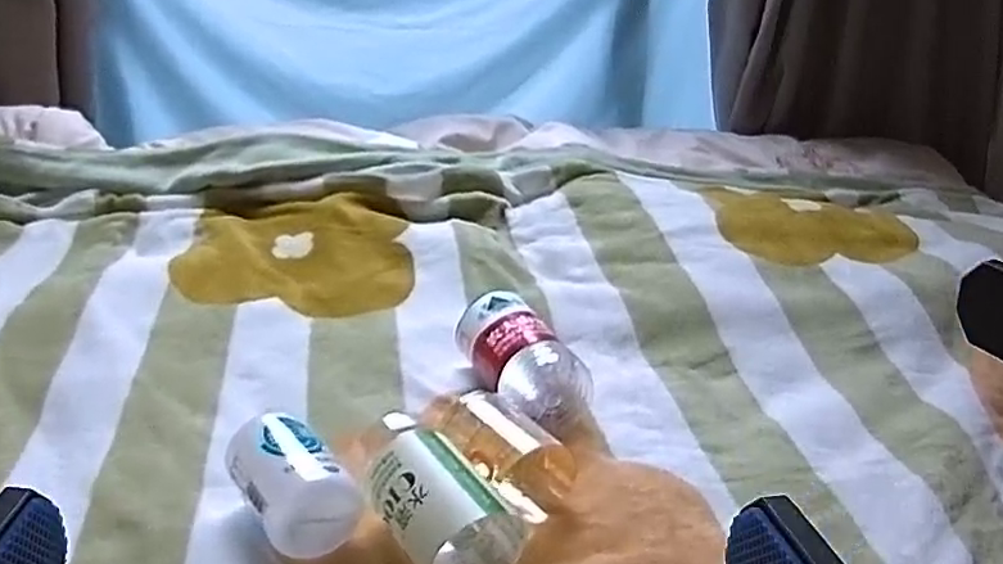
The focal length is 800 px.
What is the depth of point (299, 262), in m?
0.82
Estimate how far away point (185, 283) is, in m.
0.79
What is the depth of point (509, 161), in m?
1.01
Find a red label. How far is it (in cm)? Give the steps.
Location: (510, 334)
Edges: (476, 369), (539, 316)
Apparent size = √((539 - 476)² + (369 - 316)²) = 82 px
Real size ≈ 6.5 cm
Distance = focal length · real size / apparent size = 800 · 6.5 / 82 = 63.4 cm
